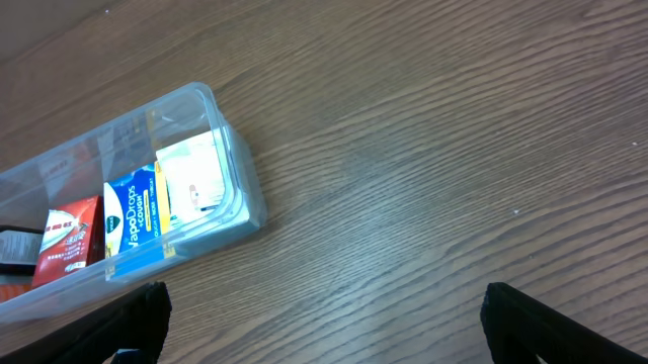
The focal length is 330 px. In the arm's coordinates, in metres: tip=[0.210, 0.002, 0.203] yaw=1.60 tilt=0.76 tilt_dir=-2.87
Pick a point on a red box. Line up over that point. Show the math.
Red box: pixel (73, 248)
Where the gripper would land: (374, 289)
Error right in the image: about -0.312 m
Error up in the image: about 0.038 m
Image right, in the arm's axes = (cos(yaw), sin(yaw)) = (cos(1.60), sin(1.60)) = (-0.029, 1.000)
Image up, in the arm's axes = (-sin(yaw), cos(yaw)) = (-1.000, -0.029)
Move = error right * image right + error up * image up = -0.312 * (-0.029, 1.000) + 0.038 * (-1.000, -0.029) = (-0.029, -0.313) m
New position = tip + move = (0.210, 0.002) + (-0.029, -0.313) = (0.181, -0.311) m
Length of the move = sqrt((-0.029)^2 + (-0.313)^2) = 0.314 m
Lined up already (within 0.02 m)? 0.314 >= 0.02, so no
